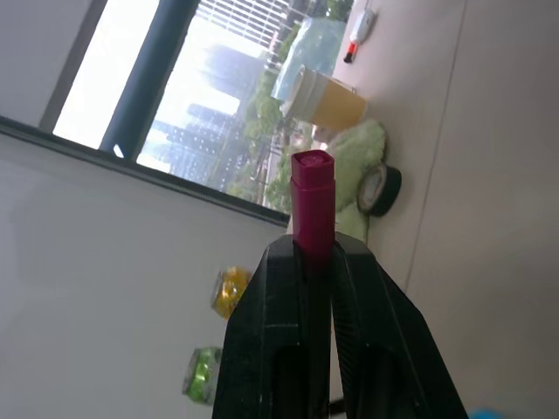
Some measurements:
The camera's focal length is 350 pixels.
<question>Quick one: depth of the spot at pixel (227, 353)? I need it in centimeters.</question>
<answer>6.1 cm.</answer>
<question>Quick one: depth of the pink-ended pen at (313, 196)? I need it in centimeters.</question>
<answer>8.2 cm.</answer>
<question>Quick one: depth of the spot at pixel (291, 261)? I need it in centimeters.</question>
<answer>7.7 cm.</answer>
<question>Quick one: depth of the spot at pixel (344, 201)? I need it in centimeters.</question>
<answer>34.4 cm.</answer>
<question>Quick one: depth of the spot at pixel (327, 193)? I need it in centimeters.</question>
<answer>8.3 cm.</answer>
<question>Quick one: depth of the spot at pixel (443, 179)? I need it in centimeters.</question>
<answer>25.4 cm.</answer>
